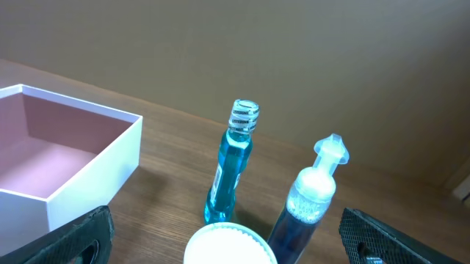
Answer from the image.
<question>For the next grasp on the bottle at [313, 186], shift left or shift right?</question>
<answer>Right.</answer>
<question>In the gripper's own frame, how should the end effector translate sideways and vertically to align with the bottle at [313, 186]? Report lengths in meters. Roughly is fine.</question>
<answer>0.08 meters right and 0.08 meters down.</answer>
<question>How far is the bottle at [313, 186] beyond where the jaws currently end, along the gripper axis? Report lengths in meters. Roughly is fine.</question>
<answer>0.13 meters.</answer>
